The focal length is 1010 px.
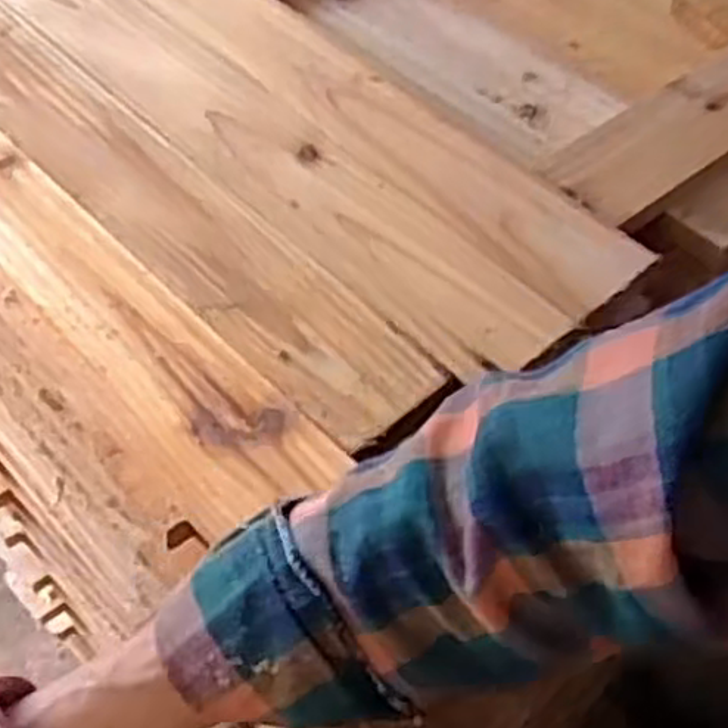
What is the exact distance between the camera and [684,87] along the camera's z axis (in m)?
0.695

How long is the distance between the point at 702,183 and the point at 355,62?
24.4 cm

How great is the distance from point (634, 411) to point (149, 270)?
325mm

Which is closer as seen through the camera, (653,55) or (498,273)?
(498,273)

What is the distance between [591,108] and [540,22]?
0.122 metres

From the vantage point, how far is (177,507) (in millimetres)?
468

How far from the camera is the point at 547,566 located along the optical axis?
0.323 meters

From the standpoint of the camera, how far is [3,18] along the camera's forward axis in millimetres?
708

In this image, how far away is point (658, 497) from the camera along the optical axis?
0.284 metres

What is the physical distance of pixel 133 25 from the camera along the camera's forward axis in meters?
0.705

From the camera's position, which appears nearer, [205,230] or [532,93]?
[205,230]

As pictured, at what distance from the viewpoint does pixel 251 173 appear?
1.963ft

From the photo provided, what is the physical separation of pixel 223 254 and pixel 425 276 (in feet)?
0.363

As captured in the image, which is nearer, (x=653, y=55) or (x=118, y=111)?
(x=118, y=111)

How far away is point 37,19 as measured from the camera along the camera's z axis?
705 mm

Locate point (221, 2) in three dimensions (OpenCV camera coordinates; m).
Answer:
(-0.099, -0.253, 0.716)

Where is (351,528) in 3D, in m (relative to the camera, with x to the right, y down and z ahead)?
(-0.004, 0.058, 0.352)

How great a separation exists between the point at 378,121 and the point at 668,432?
403 millimetres

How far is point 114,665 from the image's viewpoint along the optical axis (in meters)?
0.360

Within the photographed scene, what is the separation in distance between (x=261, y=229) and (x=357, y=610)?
0.279 metres

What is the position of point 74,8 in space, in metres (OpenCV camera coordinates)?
(-0.202, -0.249, 0.718)

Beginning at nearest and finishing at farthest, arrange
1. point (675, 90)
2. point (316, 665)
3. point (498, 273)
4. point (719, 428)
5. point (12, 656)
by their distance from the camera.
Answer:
point (719, 428)
point (316, 665)
point (498, 273)
point (675, 90)
point (12, 656)

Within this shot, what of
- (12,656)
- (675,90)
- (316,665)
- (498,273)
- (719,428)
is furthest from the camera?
(12,656)
